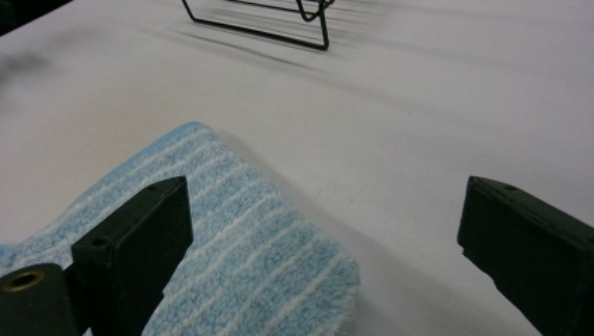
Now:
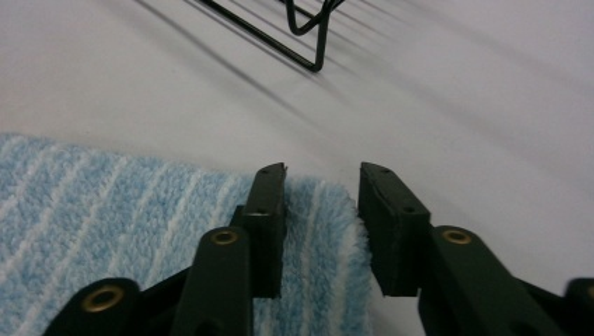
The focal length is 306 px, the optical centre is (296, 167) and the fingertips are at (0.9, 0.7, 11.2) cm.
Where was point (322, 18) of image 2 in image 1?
[319, 11]
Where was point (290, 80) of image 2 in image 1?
[311, 57]
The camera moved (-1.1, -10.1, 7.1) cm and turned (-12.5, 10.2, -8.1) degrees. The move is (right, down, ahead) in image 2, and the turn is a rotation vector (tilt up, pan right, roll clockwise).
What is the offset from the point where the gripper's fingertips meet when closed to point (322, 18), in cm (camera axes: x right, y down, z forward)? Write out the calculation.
Match in image 1: (319, 11)
Lens distortion: small
Without the rotation = (319, 11) rotated by (12.5, -10.2, 8.1) degrees = (294, -82)
Parallax in y = -82 − 18 = -100 px
Pixels from centre = -82 − 167 = -249 px
Depth = (focal length × move down − pixels from centre × move ahead) / parallax = (306 × (-10.1) − (-249) × 7.1) / (-100) = (-3090.6 − (-1767.9)) / (-100) = -1322.7 / (-100) = 13.2 cm
Right of the camera = (x − centre x) × depth / focal length = (322 − 296) × 13.2 / 306 = 1.1 cm
Down from the camera = (y − centre y) × depth / focal length = (18 − 167) × 13.2 / 306 = -6.4 cm
Offset = (right, down, depth) − fingertips = (1.1, -6.4, 13.2) − (0.9, 0.7, 11.2) = (0.2, -7.1, 2.0) cm
Would closing now pinch that exact spot? no
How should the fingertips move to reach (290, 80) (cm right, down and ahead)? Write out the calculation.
Match in image 1: (311, 57)
Lens distortion: small
Without the rotation = (311, 57) rotated by (12.5, -10.2, 8.1) degrees = (277, -27)
Parallax in y = -27 − 80 = -107 px
Pixels from centre = -27 − 167 = -194 px
Depth = (focal length × move down − pixels from centre × move ahead) / parallax = (306 × (-10.1) − (-194) × 7.1) / (-107) = (-3090.6 − (-1377.4)) / (-107) = -1713.2 / (-107) = 16.0 cm
Right of the camera = (x − centre x) × depth / focal length = (290 − 296) × 16.0 / 306 = -0.3 cm
Down from the camera = (y − centre y) × depth / focal length = (80 − 167) × 16.0 / 306 = -4.5 cm
Offset = (right, down, depth) − fingertips = (-0.3, -4.5, 16.0) − (0.9, 0.7, 11.2) = (-1.2, -5.2, 4.8) cm
Would closing now pinch that exact spot? no
